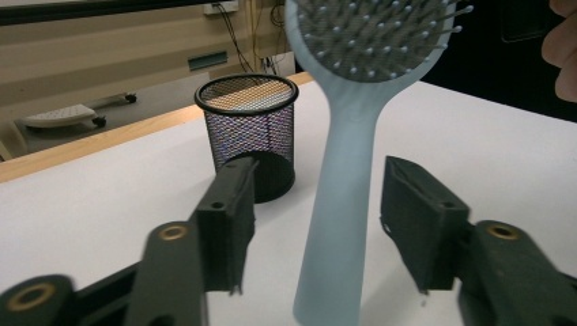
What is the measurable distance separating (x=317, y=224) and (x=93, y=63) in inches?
55.14

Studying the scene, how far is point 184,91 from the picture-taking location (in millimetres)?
2113

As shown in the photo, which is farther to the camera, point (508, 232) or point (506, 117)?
point (506, 117)

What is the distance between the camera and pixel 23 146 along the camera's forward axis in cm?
143.6

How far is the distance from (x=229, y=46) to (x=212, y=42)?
0.089m

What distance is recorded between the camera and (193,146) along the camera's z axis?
0.367 m

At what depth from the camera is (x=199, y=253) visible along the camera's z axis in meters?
0.065

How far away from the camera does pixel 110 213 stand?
27.2 cm

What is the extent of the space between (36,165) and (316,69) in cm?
41.3

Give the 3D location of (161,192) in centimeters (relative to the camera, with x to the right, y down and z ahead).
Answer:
(-12.8, 2.9, 29.6)

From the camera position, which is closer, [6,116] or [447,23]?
[447,23]

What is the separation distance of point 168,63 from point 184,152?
3.918 feet

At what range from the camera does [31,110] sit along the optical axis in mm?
1135

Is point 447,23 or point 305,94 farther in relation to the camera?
point 305,94

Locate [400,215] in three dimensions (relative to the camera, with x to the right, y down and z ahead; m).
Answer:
(0.033, 0.015, 0.086)

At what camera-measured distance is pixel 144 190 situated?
0.299m

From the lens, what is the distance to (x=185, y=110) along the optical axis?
494 millimetres

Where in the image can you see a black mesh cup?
[248,132]
